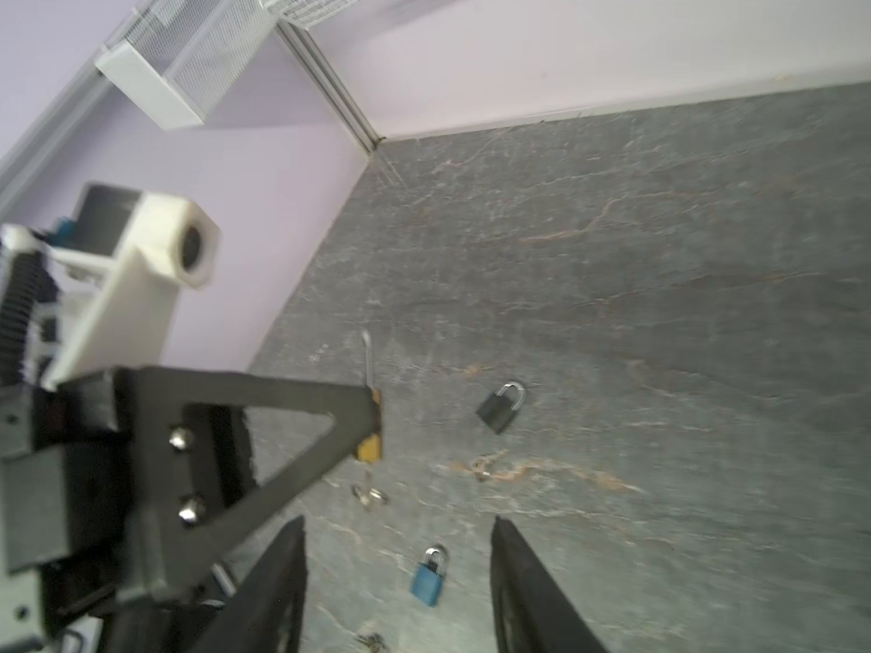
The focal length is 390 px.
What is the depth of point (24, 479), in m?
0.103
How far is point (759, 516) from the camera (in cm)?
26.8
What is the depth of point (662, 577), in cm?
28.0
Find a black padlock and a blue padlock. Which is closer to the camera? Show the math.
Black padlock: pixel (500, 408), depth ≈ 39.8 cm
Blue padlock: pixel (429, 577), depth ≈ 35.8 cm
Comparison: 35.8 < 39.8
Closer to the camera: blue padlock
